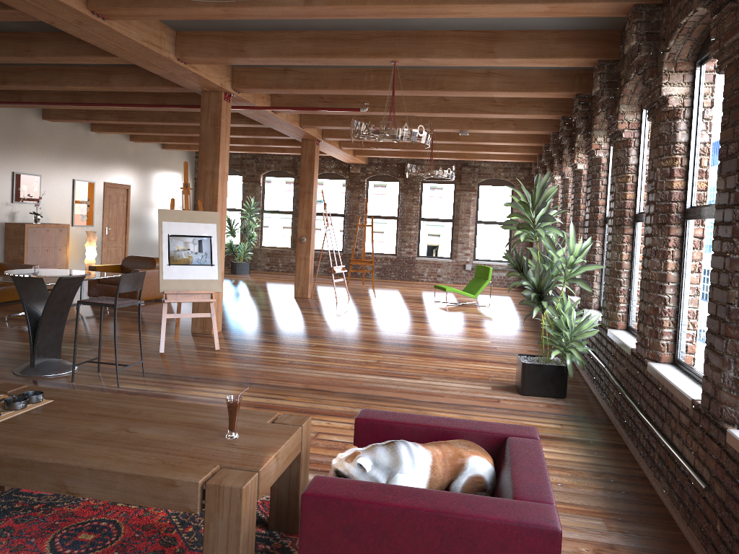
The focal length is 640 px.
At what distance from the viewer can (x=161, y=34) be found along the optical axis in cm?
628

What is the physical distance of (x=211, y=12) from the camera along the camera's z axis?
16.6 feet

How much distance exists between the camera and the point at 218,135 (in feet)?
26.5

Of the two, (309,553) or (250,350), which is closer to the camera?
(309,553)

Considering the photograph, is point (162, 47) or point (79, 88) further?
point (79, 88)

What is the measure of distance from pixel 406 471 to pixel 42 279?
4907 mm

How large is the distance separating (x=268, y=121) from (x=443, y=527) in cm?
896

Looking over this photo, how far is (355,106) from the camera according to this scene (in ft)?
30.2

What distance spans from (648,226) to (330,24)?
3.42m

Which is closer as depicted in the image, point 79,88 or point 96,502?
point 96,502

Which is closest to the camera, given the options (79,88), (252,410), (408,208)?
(252,410)

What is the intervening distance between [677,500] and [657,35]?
2976 mm

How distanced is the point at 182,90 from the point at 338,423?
532cm

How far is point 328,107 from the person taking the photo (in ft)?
28.3

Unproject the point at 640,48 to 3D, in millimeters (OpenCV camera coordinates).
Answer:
(1860, -1365, 4388)

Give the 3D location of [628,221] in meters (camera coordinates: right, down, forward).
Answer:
(2.31, -0.23, 5.69)

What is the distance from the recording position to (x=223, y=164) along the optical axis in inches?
322

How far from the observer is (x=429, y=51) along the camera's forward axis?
6089mm

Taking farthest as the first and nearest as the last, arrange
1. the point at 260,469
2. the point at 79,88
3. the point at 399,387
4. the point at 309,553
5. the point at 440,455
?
the point at 79,88
the point at 399,387
the point at 440,455
the point at 260,469
the point at 309,553

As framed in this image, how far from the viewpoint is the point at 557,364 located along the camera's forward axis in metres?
5.98

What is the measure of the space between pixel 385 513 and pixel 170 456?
954mm

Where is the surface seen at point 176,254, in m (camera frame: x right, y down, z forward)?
(-2.18, 0.08, 7.21)

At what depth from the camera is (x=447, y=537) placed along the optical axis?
2.08m
